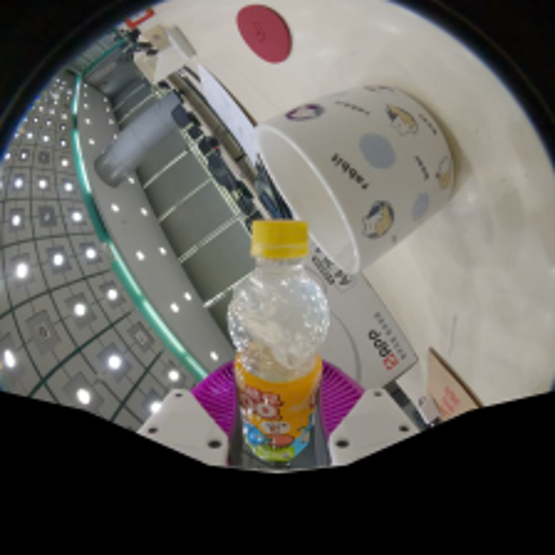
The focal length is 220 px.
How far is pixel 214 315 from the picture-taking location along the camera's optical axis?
5.255 metres

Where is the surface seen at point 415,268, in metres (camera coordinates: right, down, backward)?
(0.137, -0.008, -0.185)

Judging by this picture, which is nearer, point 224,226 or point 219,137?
point 219,137

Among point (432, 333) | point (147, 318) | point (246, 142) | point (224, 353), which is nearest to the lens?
point (432, 333)

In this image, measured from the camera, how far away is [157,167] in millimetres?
5162

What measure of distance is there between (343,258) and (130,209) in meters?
5.401

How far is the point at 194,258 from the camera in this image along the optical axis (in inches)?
206.01

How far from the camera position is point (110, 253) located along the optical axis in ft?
9.498

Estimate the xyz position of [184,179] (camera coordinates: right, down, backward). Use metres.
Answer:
(-2.578, -2.685, -5.166)

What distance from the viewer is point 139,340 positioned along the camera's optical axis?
2.458 m

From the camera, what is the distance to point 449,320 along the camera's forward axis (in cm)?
15.8

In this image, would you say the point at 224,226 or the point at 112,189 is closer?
the point at 112,189

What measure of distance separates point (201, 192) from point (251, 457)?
6338mm

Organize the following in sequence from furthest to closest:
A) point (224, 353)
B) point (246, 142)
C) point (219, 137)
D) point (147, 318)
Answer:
point (224, 353), point (147, 318), point (219, 137), point (246, 142)

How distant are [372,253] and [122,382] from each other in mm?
2685

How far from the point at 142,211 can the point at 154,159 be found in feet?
6.883

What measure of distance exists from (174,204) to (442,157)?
619.4 cm

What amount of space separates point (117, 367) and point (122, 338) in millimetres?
476

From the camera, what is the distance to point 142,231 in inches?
161.20

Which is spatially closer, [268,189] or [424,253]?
[424,253]

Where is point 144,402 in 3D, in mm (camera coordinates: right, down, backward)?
(-1546, 1466, -1820)

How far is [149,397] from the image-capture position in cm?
195.6

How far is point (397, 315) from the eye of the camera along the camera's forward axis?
307mm
